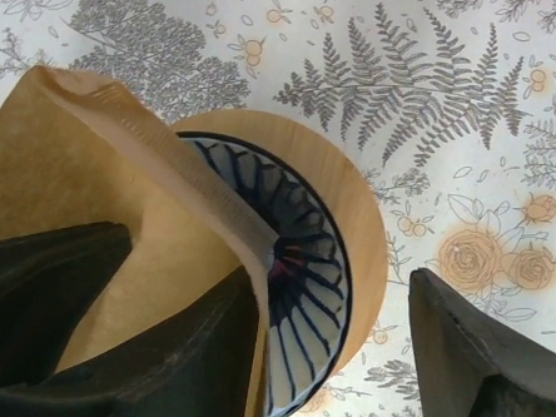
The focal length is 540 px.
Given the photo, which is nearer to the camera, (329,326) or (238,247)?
(238,247)

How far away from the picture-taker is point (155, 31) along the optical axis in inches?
14.29

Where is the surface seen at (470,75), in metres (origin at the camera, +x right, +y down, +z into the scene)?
(0.122, -0.084, 0.331)

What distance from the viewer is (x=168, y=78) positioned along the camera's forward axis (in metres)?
0.364

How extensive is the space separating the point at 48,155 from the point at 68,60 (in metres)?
0.270

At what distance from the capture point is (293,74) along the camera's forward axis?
0.350 metres

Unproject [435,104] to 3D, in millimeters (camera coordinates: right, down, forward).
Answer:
(100, -66, 337)

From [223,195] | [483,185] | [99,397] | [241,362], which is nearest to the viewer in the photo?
[99,397]

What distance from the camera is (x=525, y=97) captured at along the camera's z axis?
12.86 inches

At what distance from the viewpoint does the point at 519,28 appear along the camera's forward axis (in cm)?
32.4

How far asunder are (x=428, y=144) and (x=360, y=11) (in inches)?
3.73

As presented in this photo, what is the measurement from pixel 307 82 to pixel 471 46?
0.106 metres

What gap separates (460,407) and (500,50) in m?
0.295

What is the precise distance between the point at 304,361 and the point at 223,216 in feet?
0.184

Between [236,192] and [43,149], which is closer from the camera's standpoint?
[43,149]

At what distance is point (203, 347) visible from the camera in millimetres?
94

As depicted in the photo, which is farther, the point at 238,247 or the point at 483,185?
the point at 483,185

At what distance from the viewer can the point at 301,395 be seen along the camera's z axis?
0.168 metres

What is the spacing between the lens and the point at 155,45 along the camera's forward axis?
1.193 feet

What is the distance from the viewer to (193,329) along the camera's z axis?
9.8 centimetres

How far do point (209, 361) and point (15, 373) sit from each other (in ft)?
0.191

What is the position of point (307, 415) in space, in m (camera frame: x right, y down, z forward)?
(0.021, 0.141, 0.368)

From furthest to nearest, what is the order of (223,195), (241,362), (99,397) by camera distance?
(223,195) → (241,362) → (99,397)
